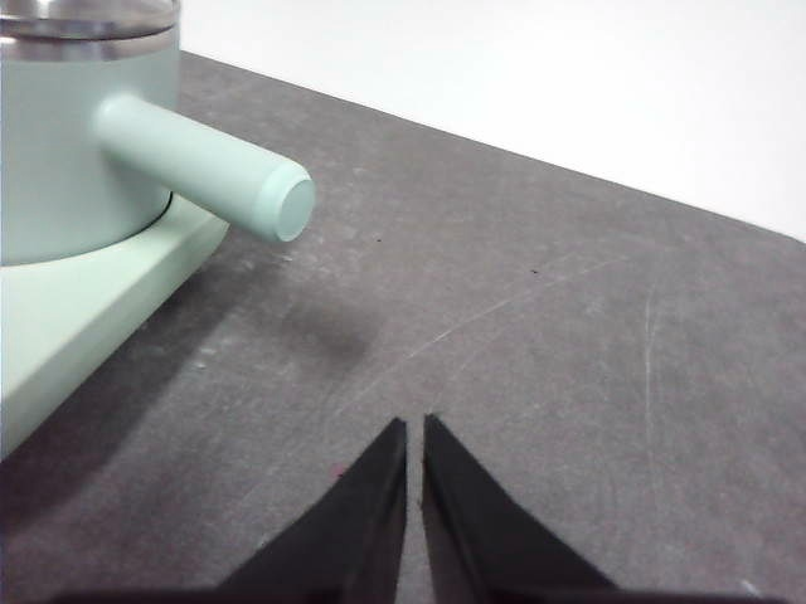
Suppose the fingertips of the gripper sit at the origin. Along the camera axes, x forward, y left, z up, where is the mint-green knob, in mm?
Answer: [76, 54, 68]
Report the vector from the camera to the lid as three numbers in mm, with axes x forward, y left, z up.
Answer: [191, 117, 94]
